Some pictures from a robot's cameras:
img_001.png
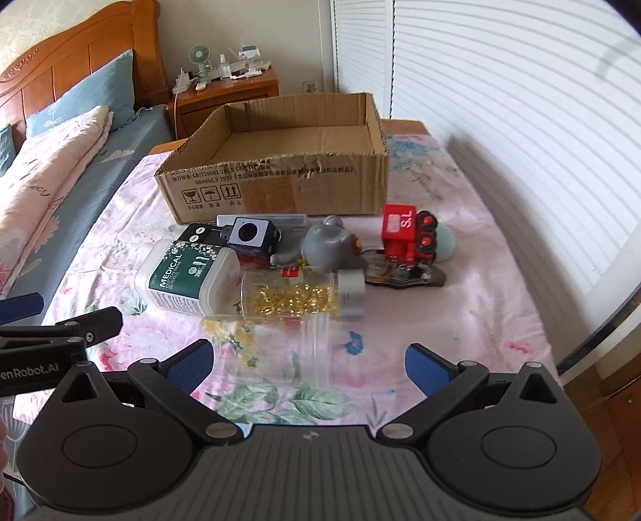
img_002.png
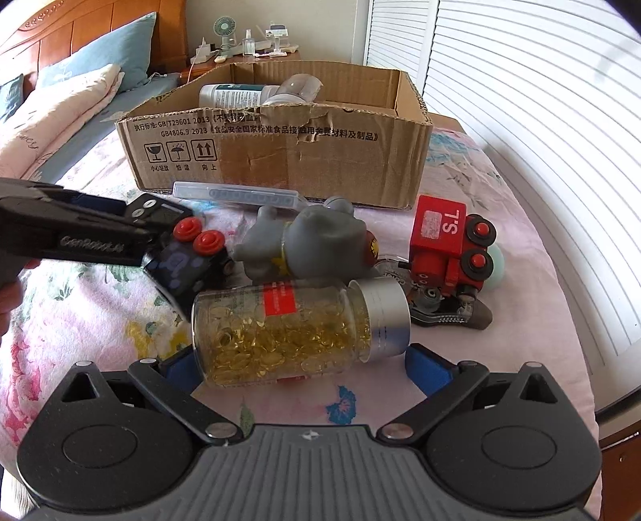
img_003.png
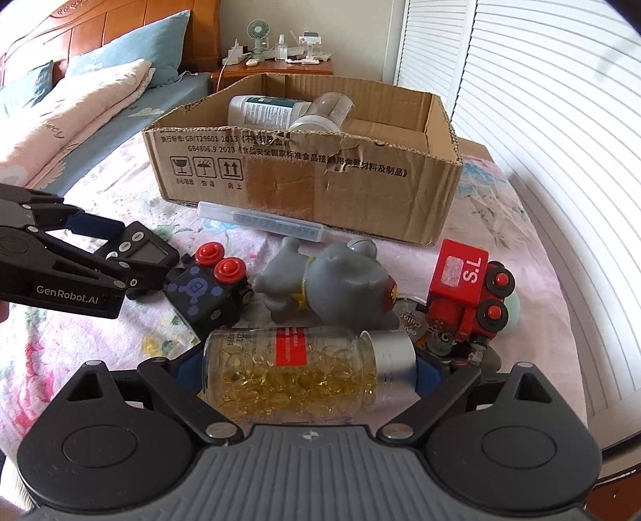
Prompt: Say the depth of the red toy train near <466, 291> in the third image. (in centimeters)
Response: Around 14.6 centimetres.

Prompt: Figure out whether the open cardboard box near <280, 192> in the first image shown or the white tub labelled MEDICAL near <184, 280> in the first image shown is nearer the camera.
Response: The white tub labelled MEDICAL.

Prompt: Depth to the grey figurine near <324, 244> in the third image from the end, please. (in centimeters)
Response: Around 23.2 centimetres.

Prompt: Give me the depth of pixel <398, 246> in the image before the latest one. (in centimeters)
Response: Around 20.3 centimetres.

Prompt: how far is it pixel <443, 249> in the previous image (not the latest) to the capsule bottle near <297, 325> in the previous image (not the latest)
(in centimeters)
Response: Around 8.8 centimetres.

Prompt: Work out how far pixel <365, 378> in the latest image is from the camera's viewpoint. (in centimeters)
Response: Around 10.7 centimetres.

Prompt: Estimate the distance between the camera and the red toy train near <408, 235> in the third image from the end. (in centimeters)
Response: Around 24.2 centimetres.

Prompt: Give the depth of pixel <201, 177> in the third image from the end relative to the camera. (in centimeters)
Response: Around 28.7 centimetres.

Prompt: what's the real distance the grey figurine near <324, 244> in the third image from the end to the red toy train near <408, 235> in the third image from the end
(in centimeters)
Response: Around 7.3 centimetres.

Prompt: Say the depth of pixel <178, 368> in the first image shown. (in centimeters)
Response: Around 9.7 centimetres.

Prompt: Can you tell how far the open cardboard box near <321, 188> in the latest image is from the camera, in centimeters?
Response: Around 20.6 centimetres.

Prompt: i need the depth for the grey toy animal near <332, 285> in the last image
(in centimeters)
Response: Around 14.1 centimetres.

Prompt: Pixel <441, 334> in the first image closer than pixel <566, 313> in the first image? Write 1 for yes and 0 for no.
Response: 1

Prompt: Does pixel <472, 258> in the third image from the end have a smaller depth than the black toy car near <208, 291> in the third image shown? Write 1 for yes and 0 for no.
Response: 0

